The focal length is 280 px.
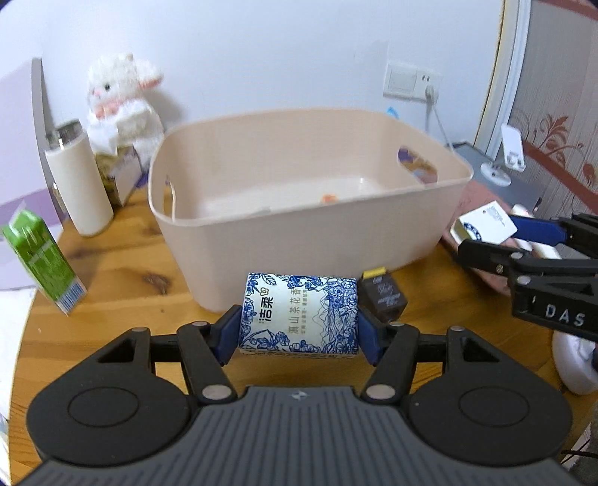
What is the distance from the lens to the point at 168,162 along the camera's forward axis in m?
0.26

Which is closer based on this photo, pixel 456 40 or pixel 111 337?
pixel 111 337

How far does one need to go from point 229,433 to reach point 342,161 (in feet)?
1.26

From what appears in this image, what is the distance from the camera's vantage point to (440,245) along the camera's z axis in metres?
0.33

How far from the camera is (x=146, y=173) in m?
0.43

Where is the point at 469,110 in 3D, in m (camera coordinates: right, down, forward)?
(0.511, -0.405, 0.659)

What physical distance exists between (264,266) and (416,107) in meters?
0.66

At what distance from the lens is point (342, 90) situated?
0.56 m

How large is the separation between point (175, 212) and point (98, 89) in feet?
1.06

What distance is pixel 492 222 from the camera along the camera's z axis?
0.545 feet

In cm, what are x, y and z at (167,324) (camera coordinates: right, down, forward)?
(-12.4, 7.5, 22.9)

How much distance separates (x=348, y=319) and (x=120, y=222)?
1.141 ft

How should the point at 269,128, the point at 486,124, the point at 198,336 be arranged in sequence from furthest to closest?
the point at 486,124 → the point at 269,128 → the point at 198,336

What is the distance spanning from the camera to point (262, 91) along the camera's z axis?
20.48 inches

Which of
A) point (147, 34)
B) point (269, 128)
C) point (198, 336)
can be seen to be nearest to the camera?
point (198, 336)

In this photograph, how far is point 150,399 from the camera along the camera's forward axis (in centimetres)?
5.1

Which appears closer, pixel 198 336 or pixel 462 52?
pixel 198 336

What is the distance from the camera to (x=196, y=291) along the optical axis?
8.35 inches

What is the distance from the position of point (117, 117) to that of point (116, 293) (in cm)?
29.7

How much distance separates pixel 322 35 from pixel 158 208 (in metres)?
0.52

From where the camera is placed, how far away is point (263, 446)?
0.141 feet

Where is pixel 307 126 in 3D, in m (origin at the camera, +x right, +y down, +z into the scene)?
(0.009, -0.154, 0.342)

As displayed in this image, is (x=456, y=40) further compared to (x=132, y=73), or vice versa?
(x=456, y=40)
